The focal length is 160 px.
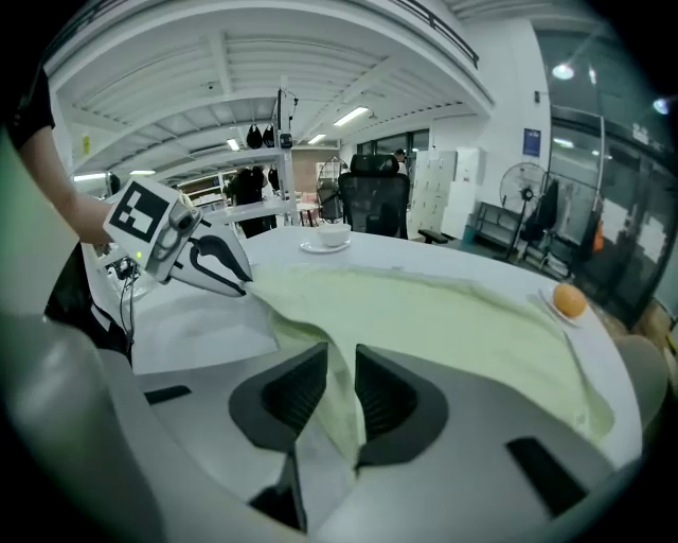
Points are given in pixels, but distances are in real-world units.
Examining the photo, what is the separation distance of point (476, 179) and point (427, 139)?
1734 mm

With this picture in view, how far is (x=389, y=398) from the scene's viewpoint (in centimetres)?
6.6

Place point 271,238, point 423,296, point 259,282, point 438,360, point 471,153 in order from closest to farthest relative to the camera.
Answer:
1. point 438,360
2. point 259,282
3. point 423,296
4. point 271,238
5. point 471,153

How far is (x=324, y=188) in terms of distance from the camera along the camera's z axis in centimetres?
302.0

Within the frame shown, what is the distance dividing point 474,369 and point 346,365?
0.523 feet

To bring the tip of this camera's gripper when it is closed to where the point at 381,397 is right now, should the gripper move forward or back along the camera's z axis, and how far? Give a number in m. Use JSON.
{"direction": "back", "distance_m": 0.035}

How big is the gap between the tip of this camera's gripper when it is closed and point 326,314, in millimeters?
135

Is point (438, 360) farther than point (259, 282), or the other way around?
point (259, 282)

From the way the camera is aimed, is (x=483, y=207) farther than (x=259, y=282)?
Yes

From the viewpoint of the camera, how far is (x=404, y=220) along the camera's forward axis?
1.082m

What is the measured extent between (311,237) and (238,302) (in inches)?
12.76

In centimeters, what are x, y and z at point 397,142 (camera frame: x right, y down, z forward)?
(154.6, -341.3, 356.1)

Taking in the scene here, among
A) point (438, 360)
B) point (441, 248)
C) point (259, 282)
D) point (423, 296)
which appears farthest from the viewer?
point (441, 248)

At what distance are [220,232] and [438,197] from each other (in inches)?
135.21

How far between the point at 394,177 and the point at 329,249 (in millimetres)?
927

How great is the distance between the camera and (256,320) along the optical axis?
0.231m

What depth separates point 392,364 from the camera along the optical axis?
7.4cm

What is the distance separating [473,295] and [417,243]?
0.251 m

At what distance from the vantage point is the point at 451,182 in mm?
2308

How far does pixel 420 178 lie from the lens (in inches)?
112.05

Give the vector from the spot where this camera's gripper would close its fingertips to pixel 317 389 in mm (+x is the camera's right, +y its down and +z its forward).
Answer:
(-9, 31, -14)

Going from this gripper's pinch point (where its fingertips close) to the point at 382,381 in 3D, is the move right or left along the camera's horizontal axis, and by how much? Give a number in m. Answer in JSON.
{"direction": "right", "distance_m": 0.029}

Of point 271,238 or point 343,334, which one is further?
point 271,238

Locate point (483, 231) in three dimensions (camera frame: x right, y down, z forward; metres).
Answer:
(2.571, -0.646, 2.273)

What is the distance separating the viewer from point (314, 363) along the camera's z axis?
0.091 metres

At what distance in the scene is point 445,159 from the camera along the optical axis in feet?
7.451

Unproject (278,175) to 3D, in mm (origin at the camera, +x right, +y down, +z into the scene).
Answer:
(-631, -921, 1404)
